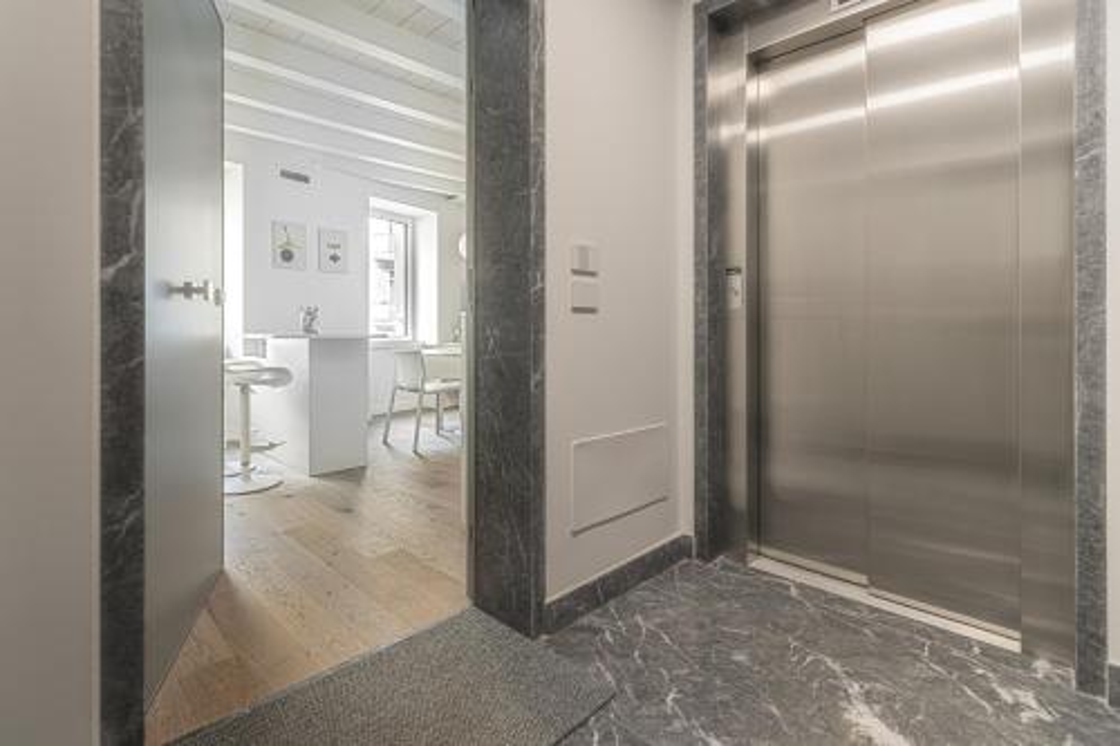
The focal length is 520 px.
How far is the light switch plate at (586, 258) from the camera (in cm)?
187.8
